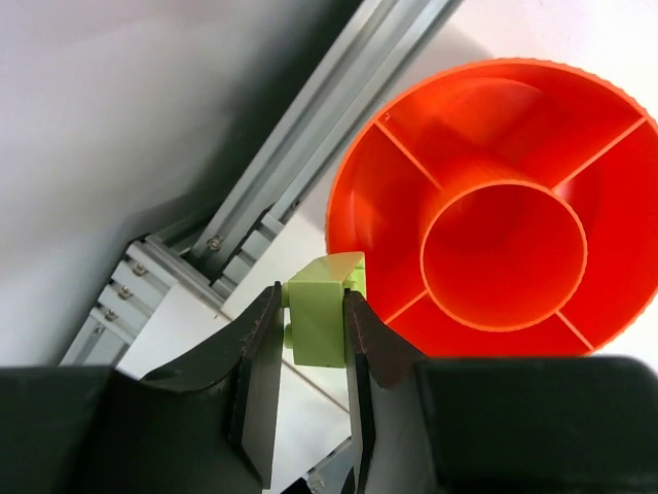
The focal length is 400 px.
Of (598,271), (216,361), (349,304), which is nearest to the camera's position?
(216,361)

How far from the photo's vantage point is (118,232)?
1.070ft

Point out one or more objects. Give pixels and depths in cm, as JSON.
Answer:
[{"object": "tiny lime-green plastic brick", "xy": [321, 314], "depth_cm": 13.7}, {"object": "aluminium rail", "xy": [308, 134], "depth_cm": 31.7}]

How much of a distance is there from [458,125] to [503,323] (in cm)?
12.1

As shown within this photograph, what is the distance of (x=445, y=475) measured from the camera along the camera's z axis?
0.105ft

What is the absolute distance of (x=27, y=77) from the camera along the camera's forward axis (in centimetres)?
15.6

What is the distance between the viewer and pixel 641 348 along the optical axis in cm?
27.7

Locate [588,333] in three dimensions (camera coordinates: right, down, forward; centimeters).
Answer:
(12.0, 4.0, 18.7)

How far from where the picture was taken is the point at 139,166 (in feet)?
0.914

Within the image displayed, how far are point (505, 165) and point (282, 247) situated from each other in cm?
17.2

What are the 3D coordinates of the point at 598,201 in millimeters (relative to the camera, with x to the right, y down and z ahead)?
(135, -23, 203)

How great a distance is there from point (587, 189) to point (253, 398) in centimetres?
20.3

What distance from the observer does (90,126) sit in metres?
0.206

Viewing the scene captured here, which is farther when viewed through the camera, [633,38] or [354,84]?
[354,84]

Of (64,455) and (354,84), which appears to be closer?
(64,455)

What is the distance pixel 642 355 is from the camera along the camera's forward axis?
278mm

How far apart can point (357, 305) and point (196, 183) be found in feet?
1.070

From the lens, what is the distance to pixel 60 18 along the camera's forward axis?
0.150 metres
